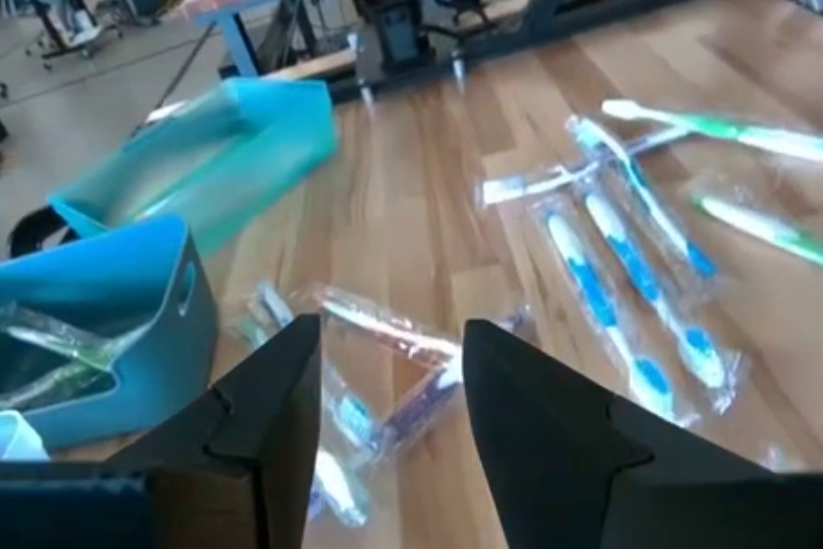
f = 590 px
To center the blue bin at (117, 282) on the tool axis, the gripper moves 18.8 cm left and 12.5 cm down.
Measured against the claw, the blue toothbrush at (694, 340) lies right.
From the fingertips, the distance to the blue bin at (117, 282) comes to 40.0 cm.
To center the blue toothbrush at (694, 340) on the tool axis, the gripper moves 16.3 cm right and 8.4 cm down.
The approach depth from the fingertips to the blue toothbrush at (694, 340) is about 15.9 cm.
